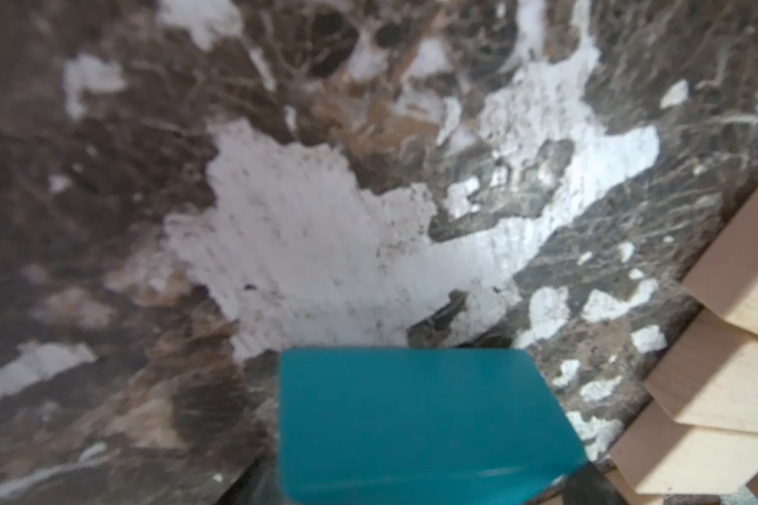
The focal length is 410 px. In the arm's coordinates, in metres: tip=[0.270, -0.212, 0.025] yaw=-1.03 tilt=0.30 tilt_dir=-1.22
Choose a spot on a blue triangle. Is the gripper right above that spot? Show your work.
Blue triangle: pixel (414, 429)
Where the gripper would land: (422, 481)
Error right in the image ≈ -0.004 m
Error up in the image ≈ 0.028 m
Image right, in the arm's axes = (cos(yaw), sin(yaw)) = (cos(-1.03), sin(-1.03)) = (0.515, -0.857)
Image up, in the arm's axes = (-sin(yaw), cos(yaw)) = (0.857, 0.515)
Move = error right × image right + error up × image up = -0.004 × (0.515, -0.857) + 0.028 × (0.857, 0.515) = (0.022, 0.018) m
New position = tip + move = (0.270, -0.212) + (0.022, 0.018) = (0.292, -0.194) m
Distance to move = √(0.022² + 0.018²) = 0.028 m
Lined up (within 0.02 m)? 0.028 ≥ 0.02, so no
